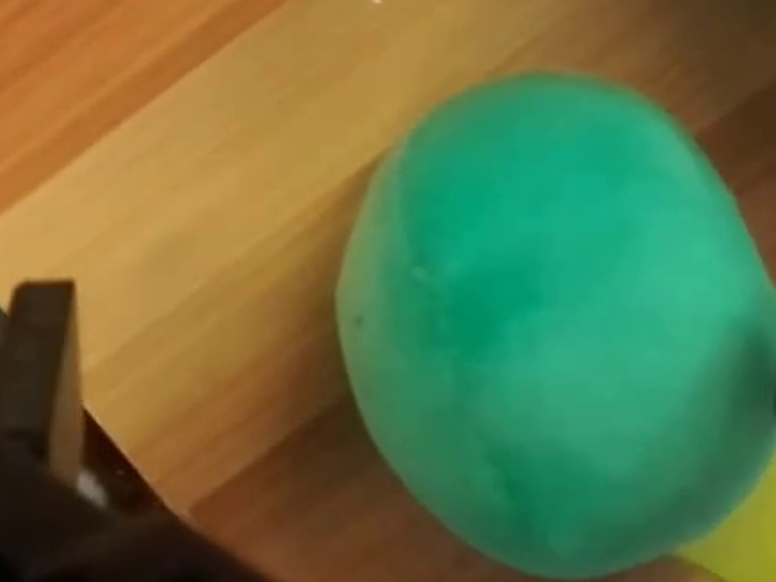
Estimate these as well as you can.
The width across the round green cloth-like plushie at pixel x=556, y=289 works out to 5.5 centimetres.
